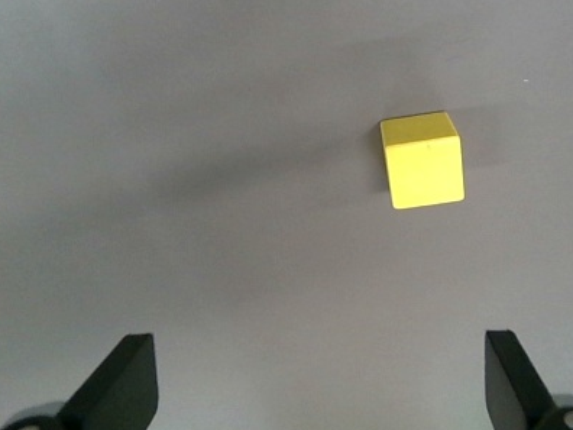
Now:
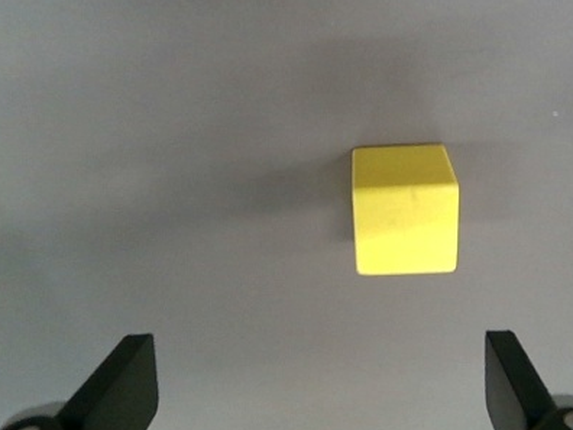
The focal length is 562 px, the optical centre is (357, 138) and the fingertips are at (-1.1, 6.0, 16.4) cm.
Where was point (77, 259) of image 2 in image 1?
[175, 221]
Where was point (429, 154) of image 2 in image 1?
[436, 118]
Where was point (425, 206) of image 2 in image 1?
[437, 153]
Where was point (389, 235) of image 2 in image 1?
[414, 176]
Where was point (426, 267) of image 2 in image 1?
[443, 198]
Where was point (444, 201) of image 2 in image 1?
[451, 148]
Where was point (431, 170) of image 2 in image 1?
[439, 129]
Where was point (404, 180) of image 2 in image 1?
[420, 137]
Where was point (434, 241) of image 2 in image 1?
[447, 177]
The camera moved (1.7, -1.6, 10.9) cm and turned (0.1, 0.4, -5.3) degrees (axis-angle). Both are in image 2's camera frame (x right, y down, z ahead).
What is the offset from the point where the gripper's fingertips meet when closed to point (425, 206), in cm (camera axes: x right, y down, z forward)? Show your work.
Match in image 1: (437, 153)
Lens distortion: small
With the camera's turn undone = (437, 153) rotated by (-0.1, -0.4, 5.3) degrees = (431, 161)
Disparity in y = 161 − 206 = -45 px
Pixels from centre = 161 − 138 = 23 px
Depth = (focal length × move down − pixels from centre × move ahead) ÷ disparity = (562 × (-1.6) − 23 × 10.9) ÷ (-45) = (-899.2 − 250.7) ÷ (-45) = -1149.9 ÷ (-45) = 25.6 cm
Right of the camera = (x − centre x) × depth ÷ focal length = (425 − 357) × 25.6 ÷ 562 = 3.1 cm
Down from the camera = (y − centre y) × depth ÷ focal length = (206 − 138) × 25.6 ÷ 562 = 3.1 cm
From the fingertips = (right, down, depth) − fingertips = (3.1, 3.1, 25.6) − (-1.1, 6.0, 16.4) = (4.2, -2.9, 9.2) cm
Would the fingertips close on that exact spot? no
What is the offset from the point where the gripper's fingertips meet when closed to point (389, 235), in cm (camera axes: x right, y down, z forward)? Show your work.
Match in image 1: (414, 176)
Lens distortion: small
With the camera's turn undone = (414, 176) rotated by (-0.1, -0.4, 5.3) degrees = (406, 182)
Disparity in y = 182 − 235 = -53 px
Pixels from centre = 182 − 138 = 44 px
Depth = (focal length × move down − pixels from centre × move ahead) ÷ disparity = (562 × (-1.6) − 44 × 10.9) ÷ (-53) = (-899.2 − 479.6) ÷ (-53) = -1378.8 ÷ (-53) = 26.0 cm
Right of the camera = (x − centre x) × depth ÷ focal length = (389 − 357) × 26.0 ÷ 562 = 1.5 cm
Down from the camera = (y − centre y) × depth ÷ focal length = (235 − 138) × 26.0 ÷ 562 = 4.5 cm
From the fingertips = (right, down, depth) − fingertips = (1.5, 4.5, 26.0) − (-1.1, 6.0, 16.4) = (2.6, -1.5, 9.6) cm
Would the fingertips close on that exact spot? no
